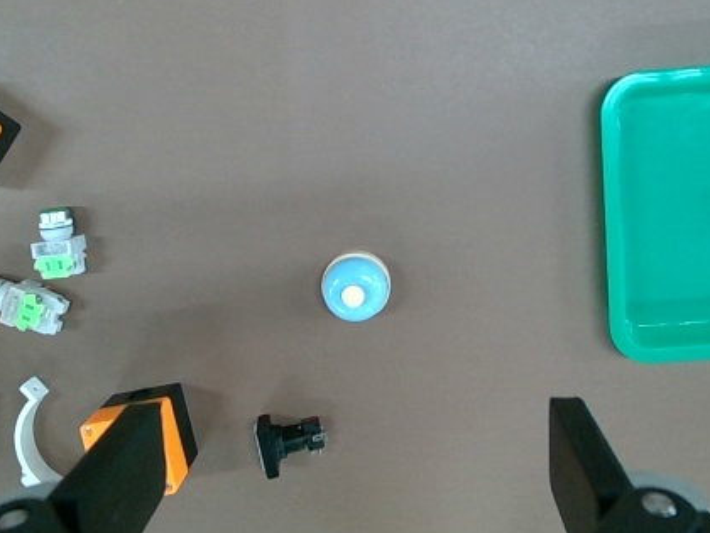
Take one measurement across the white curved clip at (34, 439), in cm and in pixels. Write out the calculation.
Real size ≈ 10.2 cm
Endpoints: (25, 380), (41, 482)
Size in the image = √((41 − 25)² + (482 − 380)²) = 103 px
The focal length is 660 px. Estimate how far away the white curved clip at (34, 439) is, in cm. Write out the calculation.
Distance from the camera = focal length × real size / size in the image = 660 × 10.2 / 103 = 65.4 cm
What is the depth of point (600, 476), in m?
0.115
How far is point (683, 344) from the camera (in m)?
0.601
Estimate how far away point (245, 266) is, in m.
0.623
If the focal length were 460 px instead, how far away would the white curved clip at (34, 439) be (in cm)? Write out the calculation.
Distance from the camera = focal length × real size / size in the image = 460 × 10.2 / 103 = 45.6 cm
